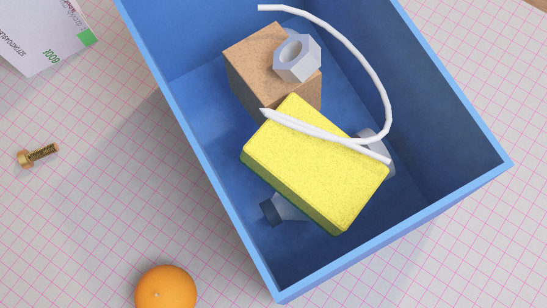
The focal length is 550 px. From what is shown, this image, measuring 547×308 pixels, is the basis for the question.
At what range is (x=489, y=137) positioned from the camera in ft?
1.34

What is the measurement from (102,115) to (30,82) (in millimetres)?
104

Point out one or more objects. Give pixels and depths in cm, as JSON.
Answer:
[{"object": "sponge", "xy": [313, 168], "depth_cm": 47.0}, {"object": "bolt", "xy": [35, 155], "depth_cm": 63.6}, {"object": "nut", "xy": [300, 63], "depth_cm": 47.7}]

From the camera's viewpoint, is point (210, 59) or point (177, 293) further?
point (210, 59)

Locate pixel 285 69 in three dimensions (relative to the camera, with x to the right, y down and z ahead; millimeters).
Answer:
(10, -74, 480)

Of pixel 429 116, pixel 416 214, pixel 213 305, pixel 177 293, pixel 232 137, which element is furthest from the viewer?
pixel 232 137

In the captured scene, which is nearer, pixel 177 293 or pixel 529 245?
pixel 177 293

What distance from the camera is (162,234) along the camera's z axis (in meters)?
0.62

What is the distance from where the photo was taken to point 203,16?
0.58 m

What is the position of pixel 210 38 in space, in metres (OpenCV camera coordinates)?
(-0.071, -0.131, 0.627)

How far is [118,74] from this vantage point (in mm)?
677

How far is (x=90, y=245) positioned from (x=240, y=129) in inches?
8.46

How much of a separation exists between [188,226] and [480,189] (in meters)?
0.33

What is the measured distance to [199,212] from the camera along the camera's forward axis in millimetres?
626

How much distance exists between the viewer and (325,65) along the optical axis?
665 millimetres

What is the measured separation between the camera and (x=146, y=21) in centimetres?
53.6

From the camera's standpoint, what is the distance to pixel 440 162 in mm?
520

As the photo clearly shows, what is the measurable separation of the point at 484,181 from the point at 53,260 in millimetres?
467
